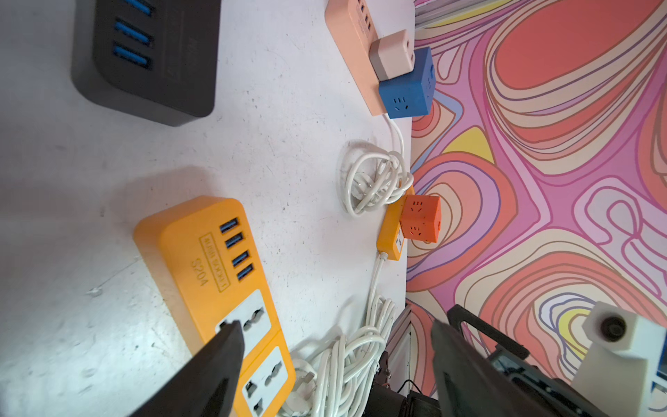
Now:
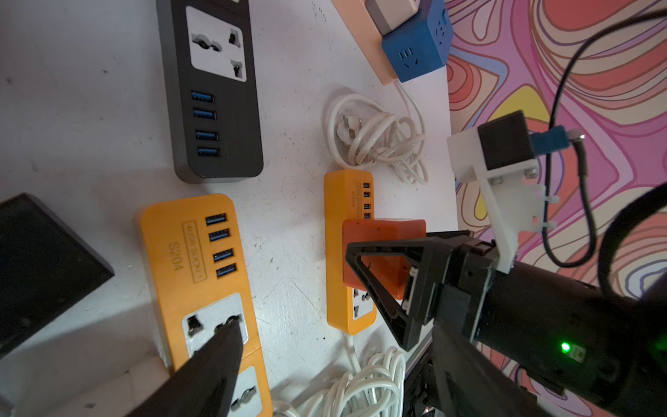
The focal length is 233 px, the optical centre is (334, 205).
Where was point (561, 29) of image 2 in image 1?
[506, 86]
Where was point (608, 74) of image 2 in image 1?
[538, 130]
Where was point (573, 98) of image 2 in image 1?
[511, 145]
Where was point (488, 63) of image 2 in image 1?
[447, 101]
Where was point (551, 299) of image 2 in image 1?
moved
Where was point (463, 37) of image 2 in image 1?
hidden
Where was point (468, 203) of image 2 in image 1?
hidden
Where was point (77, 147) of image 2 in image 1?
out of view
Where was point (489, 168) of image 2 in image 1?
moved
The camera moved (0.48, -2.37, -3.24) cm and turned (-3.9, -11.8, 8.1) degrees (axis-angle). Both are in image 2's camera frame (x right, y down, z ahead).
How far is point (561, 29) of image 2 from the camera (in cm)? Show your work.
Same point in image 1: (506, 86)
Lens distortion: small, but non-square pixels can throw off triangulation
Estimated depth ≈ 45.6 cm
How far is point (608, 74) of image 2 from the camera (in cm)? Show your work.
Same point in image 1: (538, 130)
Lens distortion: small, but non-square pixels can throw off triangulation
Estimated depth ≈ 42.0 cm
